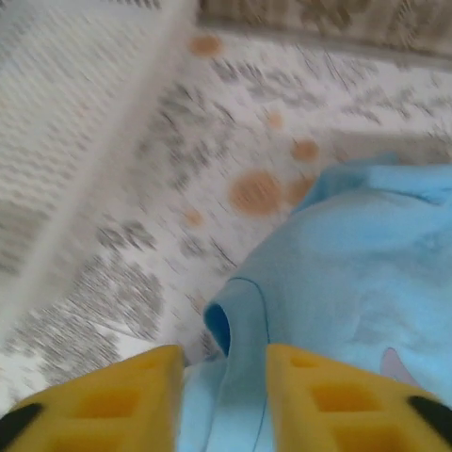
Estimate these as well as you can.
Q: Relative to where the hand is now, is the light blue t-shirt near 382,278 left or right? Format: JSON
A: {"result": "right"}
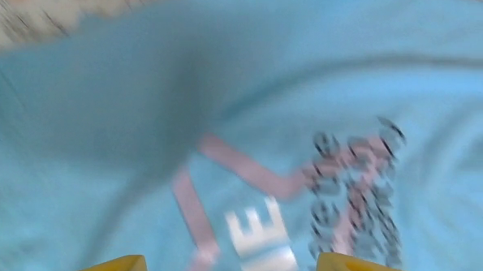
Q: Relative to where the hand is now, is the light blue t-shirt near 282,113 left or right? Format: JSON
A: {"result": "right"}
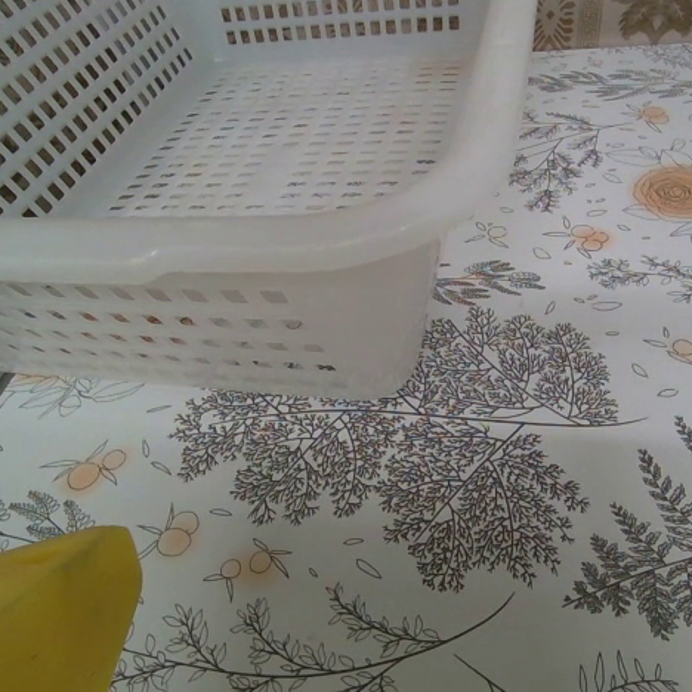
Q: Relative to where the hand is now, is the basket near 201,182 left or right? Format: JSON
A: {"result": "left"}
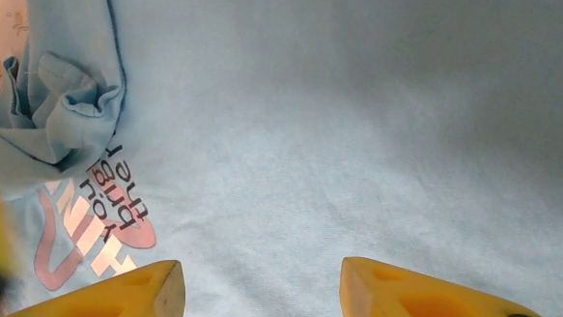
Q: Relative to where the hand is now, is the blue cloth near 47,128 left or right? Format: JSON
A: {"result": "left"}
